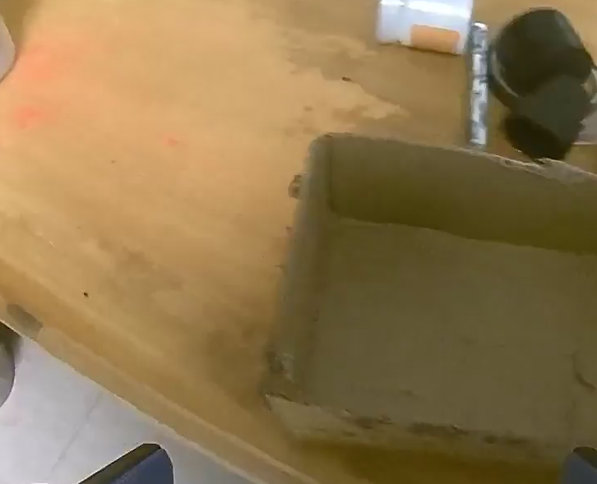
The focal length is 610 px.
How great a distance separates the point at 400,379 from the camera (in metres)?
0.30

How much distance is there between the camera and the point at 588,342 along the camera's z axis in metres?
0.30

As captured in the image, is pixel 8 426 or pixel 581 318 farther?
pixel 8 426

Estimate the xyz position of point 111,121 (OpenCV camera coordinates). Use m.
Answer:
(-0.129, -0.084, 0.401)

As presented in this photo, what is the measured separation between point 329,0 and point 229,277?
248 millimetres

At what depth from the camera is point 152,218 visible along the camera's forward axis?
35.9 cm

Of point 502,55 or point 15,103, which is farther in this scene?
point 15,103

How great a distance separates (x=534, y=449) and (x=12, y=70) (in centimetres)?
45.0

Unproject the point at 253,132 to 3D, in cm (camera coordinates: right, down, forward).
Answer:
(-2.9, -7.0, 38.8)

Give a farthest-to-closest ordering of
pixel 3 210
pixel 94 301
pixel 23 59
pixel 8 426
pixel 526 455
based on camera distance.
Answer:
pixel 8 426 > pixel 23 59 > pixel 3 210 > pixel 94 301 > pixel 526 455

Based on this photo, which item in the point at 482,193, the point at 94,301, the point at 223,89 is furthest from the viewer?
the point at 223,89

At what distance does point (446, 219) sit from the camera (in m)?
0.33

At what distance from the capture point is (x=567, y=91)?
1.118 feet

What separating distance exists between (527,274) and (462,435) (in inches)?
5.20

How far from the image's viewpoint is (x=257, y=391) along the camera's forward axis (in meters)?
0.30

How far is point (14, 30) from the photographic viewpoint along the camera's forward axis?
0.47 m

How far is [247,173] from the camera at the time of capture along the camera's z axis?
1.219ft

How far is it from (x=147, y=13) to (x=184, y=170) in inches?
6.75

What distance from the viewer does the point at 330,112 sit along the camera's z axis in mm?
393

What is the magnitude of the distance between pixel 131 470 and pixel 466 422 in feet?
0.68

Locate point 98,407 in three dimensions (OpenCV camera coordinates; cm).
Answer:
(-36.6, 28.8, 103.2)

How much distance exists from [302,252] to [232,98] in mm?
173

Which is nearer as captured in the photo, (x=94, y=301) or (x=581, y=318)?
(x=581, y=318)
